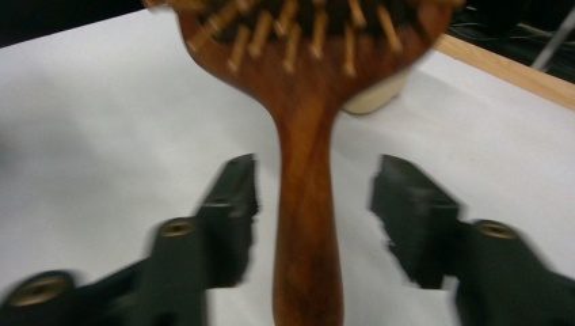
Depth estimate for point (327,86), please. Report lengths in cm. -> 8.5 centimeters
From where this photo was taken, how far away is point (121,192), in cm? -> 24.1 centimeters
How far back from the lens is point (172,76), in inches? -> 13.5 inches
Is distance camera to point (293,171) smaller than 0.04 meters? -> no
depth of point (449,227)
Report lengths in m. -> 0.072 meters
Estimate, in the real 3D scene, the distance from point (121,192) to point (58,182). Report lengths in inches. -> 2.2 inches
